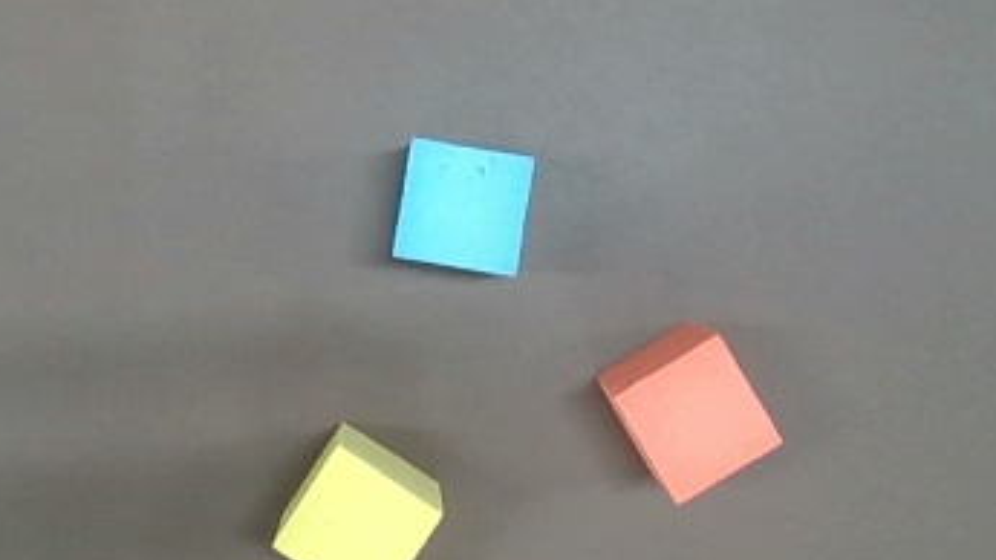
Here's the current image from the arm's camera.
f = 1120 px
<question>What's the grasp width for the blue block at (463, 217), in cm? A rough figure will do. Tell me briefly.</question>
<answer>The breadth of the blue block at (463, 217) is about 6 cm.</answer>
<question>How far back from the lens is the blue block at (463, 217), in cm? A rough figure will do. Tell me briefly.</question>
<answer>The z-distance from the camera to the blue block at (463, 217) is 54 cm.</answer>
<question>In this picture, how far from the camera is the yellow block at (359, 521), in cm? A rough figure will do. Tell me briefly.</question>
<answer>The yellow block at (359, 521) sits 54 cm from the camera.</answer>
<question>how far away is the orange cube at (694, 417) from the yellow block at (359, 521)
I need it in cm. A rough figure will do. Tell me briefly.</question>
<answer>The distance from the yellow block at (359, 521) to the orange cube at (694, 417) is 17 cm.</answer>
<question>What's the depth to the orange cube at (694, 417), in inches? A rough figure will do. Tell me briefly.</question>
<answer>The camera sees the orange cube at (694, 417) at a depth of 22 in.</answer>
